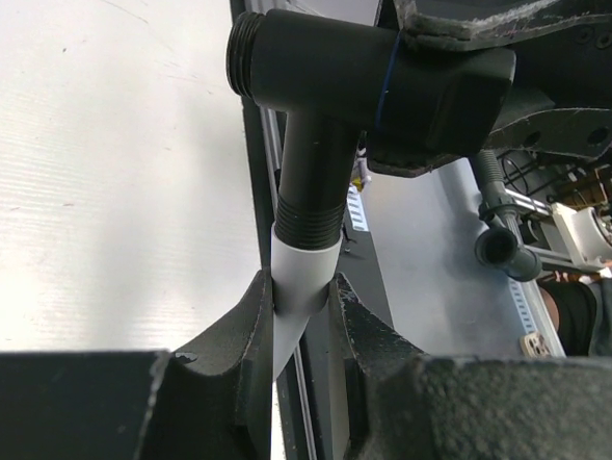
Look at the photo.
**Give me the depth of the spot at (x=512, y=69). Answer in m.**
0.092

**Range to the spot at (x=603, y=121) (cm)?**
16.1

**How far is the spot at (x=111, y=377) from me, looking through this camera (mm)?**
33

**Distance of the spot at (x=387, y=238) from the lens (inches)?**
21.5

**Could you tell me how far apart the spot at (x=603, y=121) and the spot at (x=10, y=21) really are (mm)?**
434

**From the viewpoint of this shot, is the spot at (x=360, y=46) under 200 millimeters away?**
Yep.

